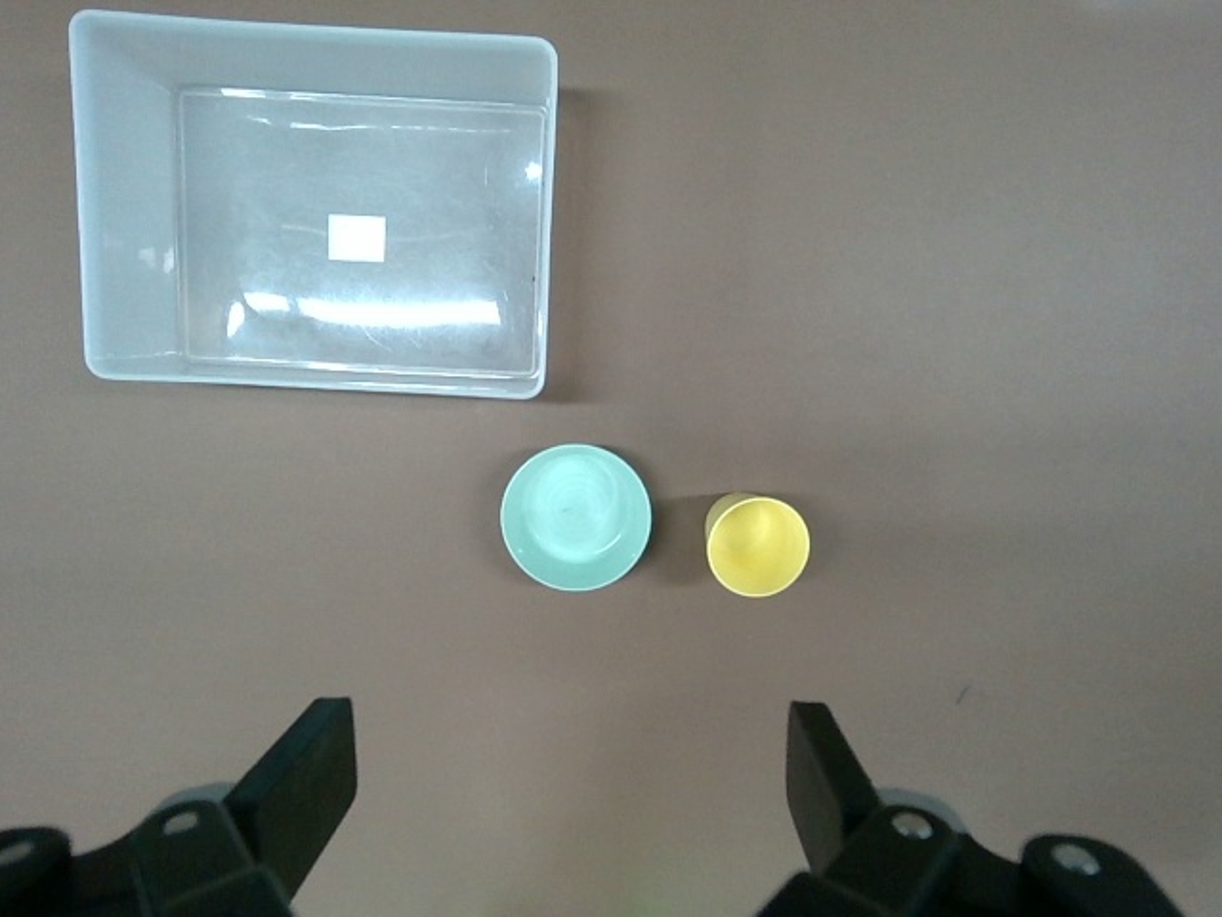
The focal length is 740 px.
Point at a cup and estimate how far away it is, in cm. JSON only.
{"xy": [758, 547], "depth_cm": 60.2}
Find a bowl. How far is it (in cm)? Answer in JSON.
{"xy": [575, 518], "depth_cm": 63.5}
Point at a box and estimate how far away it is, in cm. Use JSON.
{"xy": [123, 230], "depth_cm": 54.0}
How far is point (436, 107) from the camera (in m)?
0.59
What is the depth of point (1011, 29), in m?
0.59
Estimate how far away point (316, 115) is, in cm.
58.5
